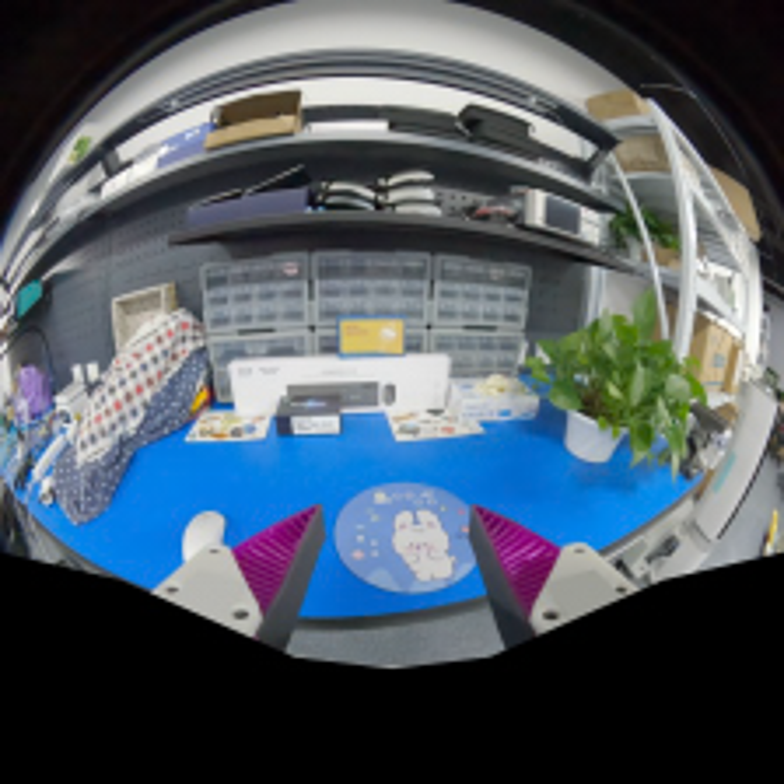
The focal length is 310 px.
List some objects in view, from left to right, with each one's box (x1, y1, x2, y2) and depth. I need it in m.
- white computer mouse: [182, 511, 224, 560]; 0.344 m
- clear plastic drawer cabinet: [203, 252, 308, 332]; 0.664 m
- white keyboard box: [228, 354, 452, 416]; 0.719 m
- small black box: [276, 396, 340, 434]; 0.626 m
- round blue mouse pad: [336, 483, 476, 595]; 0.399 m
- yellow box: [340, 318, 406, 357]; 0.673 m
- green potted plant: [525, 290, 707, 476]; 0.459 m

